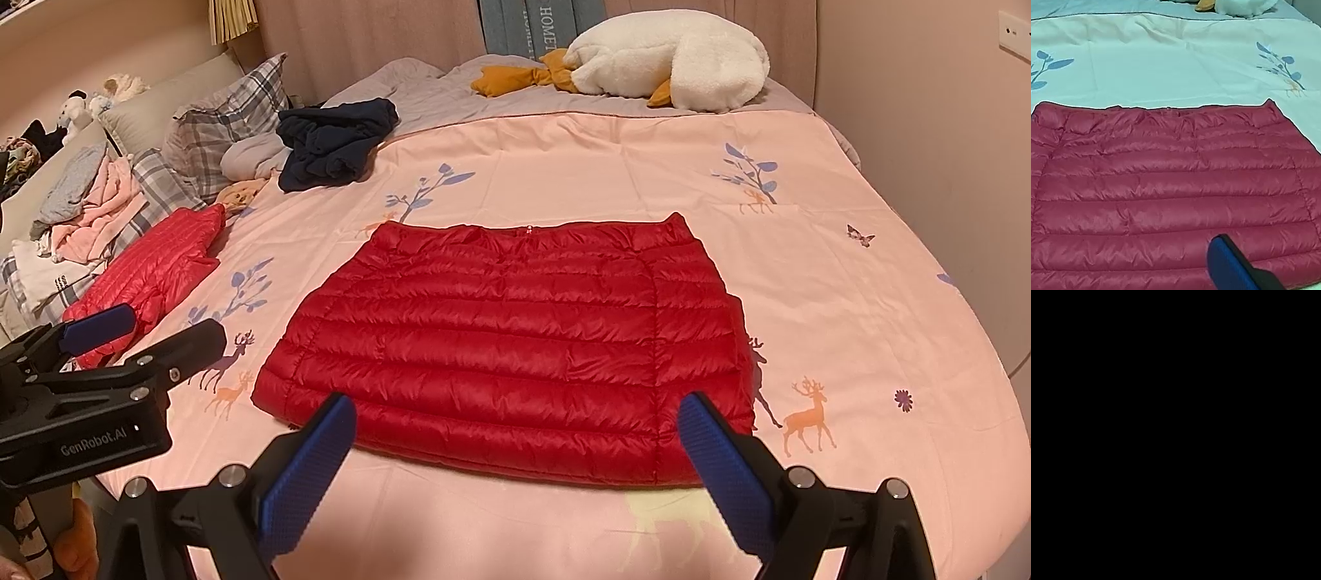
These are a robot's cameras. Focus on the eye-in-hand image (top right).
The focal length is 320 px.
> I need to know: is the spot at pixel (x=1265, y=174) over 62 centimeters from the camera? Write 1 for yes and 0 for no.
0
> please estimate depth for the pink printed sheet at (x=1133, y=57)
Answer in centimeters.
~70.2 centimeters
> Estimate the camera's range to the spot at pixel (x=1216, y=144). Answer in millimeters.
~380 millimeters
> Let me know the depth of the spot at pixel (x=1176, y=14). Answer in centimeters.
~80.6 centimeters
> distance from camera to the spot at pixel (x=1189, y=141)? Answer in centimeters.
~37.6 centimeters
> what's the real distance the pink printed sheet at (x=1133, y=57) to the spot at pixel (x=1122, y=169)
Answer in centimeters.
~44.0 centimeters
